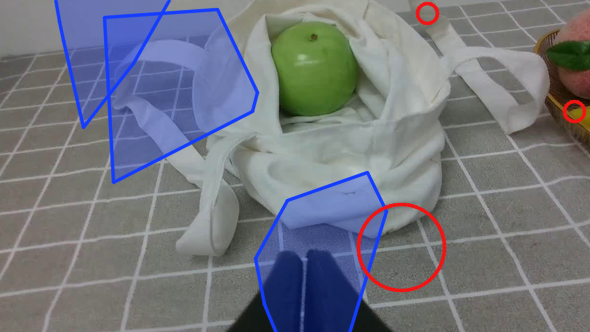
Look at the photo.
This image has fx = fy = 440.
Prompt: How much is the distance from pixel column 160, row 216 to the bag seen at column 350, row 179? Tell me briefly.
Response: Just about 14.6 centimetres.

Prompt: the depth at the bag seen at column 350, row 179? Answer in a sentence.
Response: It's about 27.6 centimetres away.

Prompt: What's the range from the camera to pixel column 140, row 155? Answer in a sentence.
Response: I'd say 38.1 centimetres.

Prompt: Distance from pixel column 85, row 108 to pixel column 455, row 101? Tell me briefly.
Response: Estimated: 36.2 centimetres.

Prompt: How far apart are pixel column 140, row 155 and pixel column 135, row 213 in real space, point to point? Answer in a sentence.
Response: My estimate is 7.0 centimetres.

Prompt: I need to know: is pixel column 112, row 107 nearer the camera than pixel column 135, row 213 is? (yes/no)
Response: No.

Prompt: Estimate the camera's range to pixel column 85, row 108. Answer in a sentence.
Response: It's roughly 44.5 centimetres from the lens.

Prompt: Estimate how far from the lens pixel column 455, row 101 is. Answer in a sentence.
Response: It's 40.5 centimetres away.

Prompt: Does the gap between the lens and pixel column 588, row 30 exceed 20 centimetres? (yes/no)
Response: Yes.

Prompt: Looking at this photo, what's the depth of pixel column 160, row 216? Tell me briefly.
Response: 32.3 centimetres from the camera.

